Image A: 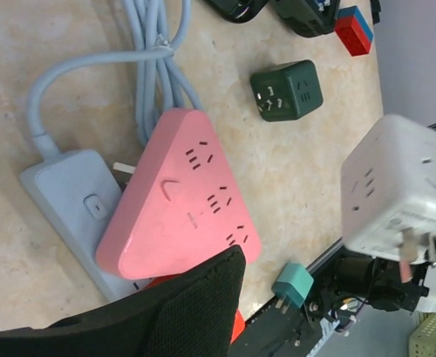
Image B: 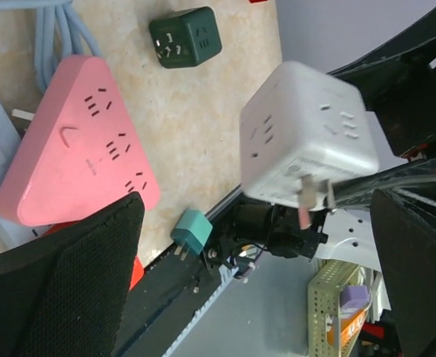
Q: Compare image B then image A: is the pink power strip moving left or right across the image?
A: right
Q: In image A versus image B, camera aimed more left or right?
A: left
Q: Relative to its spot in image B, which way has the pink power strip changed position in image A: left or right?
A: right
